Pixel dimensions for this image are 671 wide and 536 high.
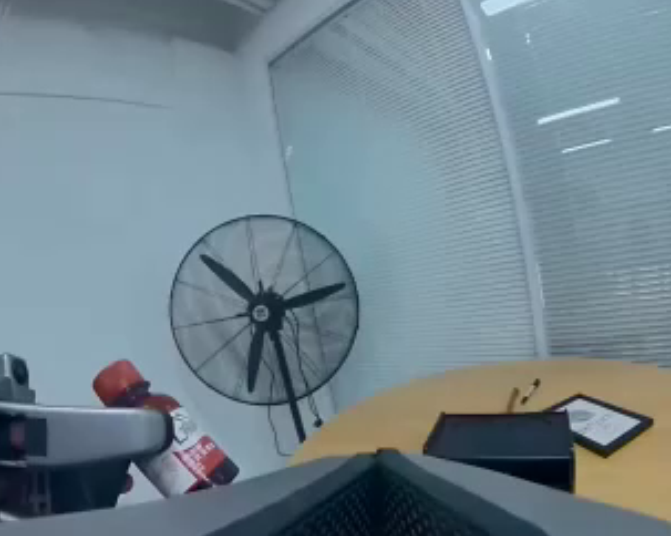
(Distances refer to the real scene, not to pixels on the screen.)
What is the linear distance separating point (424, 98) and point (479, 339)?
0.947 m

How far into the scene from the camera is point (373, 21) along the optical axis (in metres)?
1.304

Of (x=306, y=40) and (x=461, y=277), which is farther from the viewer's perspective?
(x=306, y=40)

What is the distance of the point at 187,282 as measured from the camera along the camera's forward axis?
1280 mm

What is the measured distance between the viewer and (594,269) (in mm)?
872

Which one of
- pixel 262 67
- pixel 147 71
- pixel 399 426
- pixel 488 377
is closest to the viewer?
pixel 399 426

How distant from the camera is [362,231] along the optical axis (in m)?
1.448

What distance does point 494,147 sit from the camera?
104.9 cm

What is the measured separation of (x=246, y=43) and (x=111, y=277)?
154.1 cm

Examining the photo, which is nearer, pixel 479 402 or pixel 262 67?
pixel 479 402

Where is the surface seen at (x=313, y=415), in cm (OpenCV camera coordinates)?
(-11.8, 71.1, 154.3)

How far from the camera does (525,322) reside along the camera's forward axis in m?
1.031

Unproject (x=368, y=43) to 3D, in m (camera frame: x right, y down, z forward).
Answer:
(0.124, -0.989, 1.330)

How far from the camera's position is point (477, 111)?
1.073 m

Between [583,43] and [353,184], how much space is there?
3.376 feet

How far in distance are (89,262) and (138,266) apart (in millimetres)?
199

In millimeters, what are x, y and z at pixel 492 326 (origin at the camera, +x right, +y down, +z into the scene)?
(562, 209, 1109)

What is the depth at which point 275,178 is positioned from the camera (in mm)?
1741

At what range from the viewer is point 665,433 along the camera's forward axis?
1.298 feet

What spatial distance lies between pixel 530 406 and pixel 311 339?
3.017 ft

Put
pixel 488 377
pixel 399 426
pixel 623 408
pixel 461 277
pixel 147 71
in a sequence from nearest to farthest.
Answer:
pixel 623 408 → pixel 399 426 → pixel 488 377 → pixel 461 277 → pixel 147 71

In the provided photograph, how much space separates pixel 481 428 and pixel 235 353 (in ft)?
3.347

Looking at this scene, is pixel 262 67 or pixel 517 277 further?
pixel 262 67
